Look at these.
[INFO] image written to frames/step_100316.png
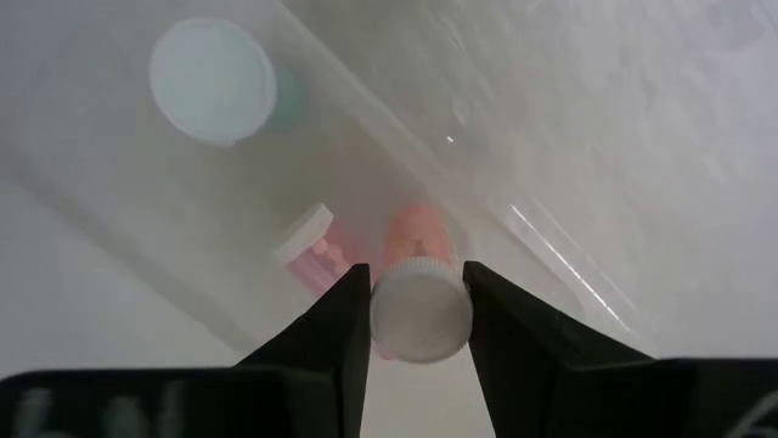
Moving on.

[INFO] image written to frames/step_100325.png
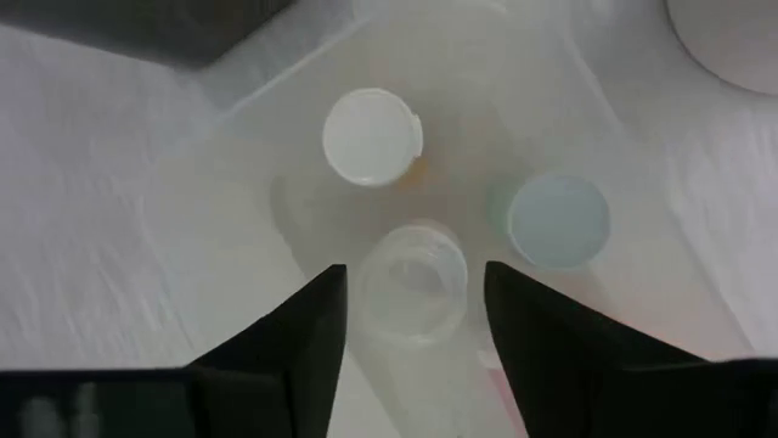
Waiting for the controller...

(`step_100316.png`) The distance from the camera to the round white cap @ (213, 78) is 9.0cm.
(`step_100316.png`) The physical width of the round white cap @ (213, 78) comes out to 2.6cm.
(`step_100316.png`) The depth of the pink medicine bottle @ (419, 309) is 9.6cm.
